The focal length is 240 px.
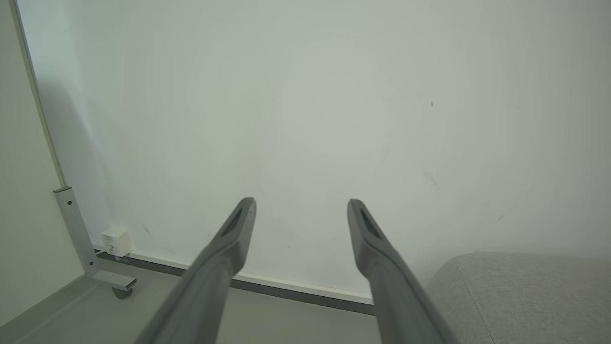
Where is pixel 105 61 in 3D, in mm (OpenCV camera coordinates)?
(-583, -377, 655)

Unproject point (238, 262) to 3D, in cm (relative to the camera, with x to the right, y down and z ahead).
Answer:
(-2.5, 2.7, 8.7)

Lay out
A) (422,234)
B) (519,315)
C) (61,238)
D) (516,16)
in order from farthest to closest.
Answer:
(61,238) > (422,234) > (516,16) > (519,315)

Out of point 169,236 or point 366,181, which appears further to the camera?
point 169,236

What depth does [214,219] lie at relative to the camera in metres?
0.739

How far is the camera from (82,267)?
0.747 m

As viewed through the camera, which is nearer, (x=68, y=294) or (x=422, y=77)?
(x=422, y=77)

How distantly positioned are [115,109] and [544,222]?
1183mm

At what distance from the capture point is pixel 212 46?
1.833ft

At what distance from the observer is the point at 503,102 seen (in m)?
0.445

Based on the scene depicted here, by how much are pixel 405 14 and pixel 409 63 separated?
0.090 meters

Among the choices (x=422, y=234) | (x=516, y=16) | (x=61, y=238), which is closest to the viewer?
(x=516, y=16)

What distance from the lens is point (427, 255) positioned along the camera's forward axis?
596 millimetres

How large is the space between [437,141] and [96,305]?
1.117 m

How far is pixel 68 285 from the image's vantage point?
2.310 ft

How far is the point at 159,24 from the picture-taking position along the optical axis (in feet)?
1.884

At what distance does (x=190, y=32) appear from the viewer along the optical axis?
1.840 ft

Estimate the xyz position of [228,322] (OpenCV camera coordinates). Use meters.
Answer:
(-0.226, 0.390, 0.680)

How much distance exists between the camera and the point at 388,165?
54.6cm

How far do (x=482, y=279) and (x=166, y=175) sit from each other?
833mm

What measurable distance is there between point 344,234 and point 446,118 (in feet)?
1.200

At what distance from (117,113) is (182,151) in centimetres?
25.2

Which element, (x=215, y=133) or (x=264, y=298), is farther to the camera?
(x=264, y=298)
